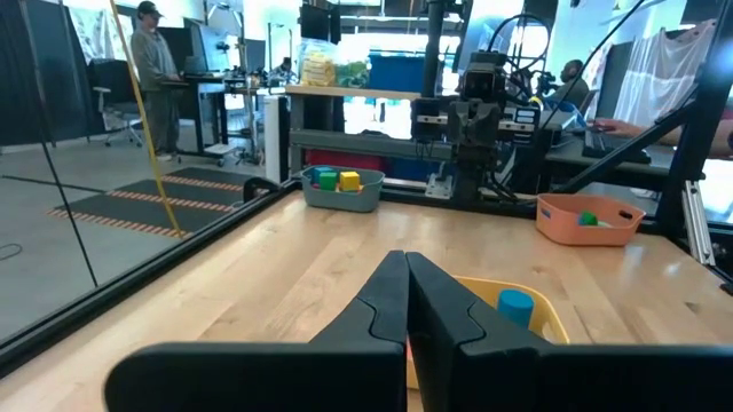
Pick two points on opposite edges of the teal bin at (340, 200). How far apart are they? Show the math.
Actual size ~ 14.4 cm
Edges: (302, 184), (379, 192)
Size in pixels = sqrt((379 - 302)**2 + (192 - 184)**2) = 77 px
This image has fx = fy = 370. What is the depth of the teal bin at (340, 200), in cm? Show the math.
Distance = focal length * actual size / size in pixels = 370 * 14.4 / 77 = 69.2 cm
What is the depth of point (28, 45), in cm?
362.6
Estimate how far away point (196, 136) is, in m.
3.98
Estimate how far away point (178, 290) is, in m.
0.42
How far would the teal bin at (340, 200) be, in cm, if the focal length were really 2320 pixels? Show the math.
Distance = focal length * actual size / size in pixels = 2320 * 14.4 / 77 = 433.9 cm
